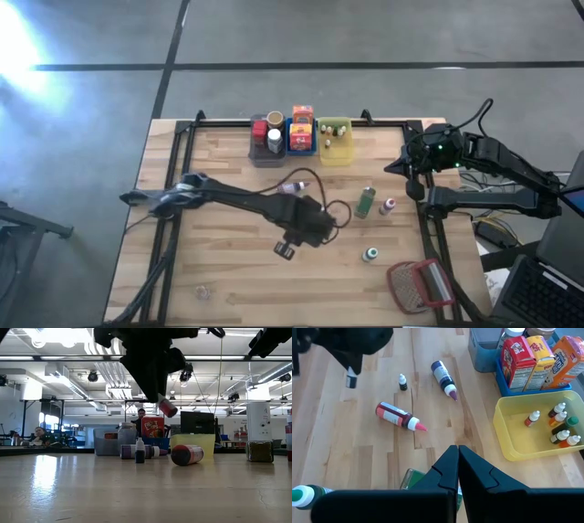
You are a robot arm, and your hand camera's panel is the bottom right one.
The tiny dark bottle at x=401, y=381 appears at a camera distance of 0.418 m.
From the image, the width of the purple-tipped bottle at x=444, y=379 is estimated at 0.035 m.
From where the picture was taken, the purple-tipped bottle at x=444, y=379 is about 0.424 m away.
